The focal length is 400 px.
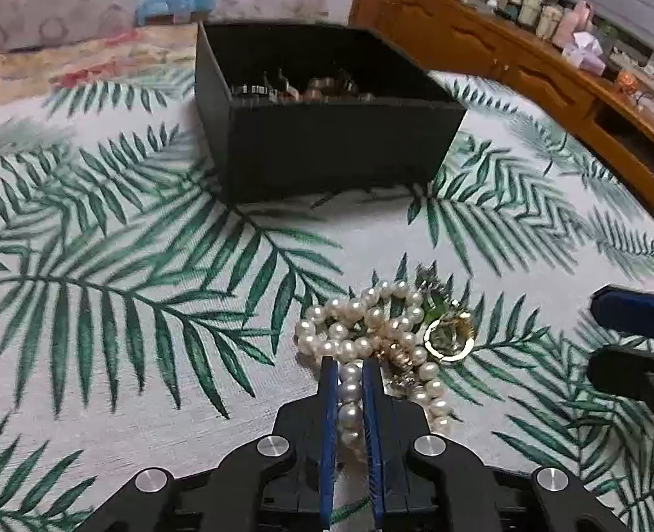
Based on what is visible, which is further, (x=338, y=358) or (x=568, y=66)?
(x=568, y=66)

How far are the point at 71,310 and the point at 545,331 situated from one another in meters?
0.22

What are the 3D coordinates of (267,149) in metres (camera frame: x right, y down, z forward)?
(-0.027, -0.052, 0.170)

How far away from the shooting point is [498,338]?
0.555 ft

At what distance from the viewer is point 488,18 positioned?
4.097ft

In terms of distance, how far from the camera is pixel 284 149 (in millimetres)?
173

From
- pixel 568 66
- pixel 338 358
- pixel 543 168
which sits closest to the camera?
pixel 338 358

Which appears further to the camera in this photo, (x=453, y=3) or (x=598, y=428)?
(x=453, y=3)

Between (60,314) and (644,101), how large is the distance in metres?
1.64

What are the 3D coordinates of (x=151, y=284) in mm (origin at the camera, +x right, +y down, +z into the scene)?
(-73, 8, 152)

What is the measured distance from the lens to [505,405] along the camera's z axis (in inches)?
5.79

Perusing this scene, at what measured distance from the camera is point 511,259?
0.21 meters

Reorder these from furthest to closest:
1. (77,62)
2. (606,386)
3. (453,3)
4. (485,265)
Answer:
(453,3) → (77,62) → (485,265) → (606,386)

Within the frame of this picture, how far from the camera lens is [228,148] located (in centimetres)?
16.6

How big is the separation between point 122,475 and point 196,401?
38 mm

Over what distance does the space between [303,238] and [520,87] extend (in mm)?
1365

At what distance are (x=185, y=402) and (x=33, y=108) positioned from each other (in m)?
0.26

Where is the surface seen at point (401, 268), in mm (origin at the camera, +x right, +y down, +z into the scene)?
(35, 1, 186)

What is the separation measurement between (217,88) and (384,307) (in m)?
0.13

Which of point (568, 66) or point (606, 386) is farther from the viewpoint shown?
point (568, 66)

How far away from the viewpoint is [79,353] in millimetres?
126

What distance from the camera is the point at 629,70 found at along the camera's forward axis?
1060mm

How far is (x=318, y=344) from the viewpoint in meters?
0.14
